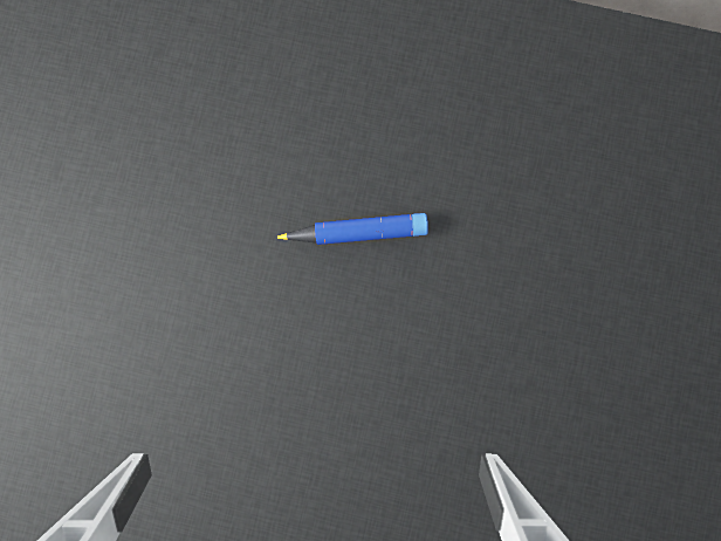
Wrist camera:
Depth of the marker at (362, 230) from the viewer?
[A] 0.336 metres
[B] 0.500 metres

[A]

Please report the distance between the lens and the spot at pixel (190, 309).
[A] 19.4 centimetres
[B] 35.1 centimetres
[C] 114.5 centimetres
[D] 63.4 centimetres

[B]

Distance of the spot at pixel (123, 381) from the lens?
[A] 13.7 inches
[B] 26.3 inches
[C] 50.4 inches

[A]

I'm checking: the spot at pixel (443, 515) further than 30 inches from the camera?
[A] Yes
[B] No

[B]

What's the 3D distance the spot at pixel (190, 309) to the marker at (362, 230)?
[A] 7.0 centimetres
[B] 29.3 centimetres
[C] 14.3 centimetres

[C]

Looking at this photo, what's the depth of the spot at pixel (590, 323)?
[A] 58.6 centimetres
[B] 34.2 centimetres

[B]

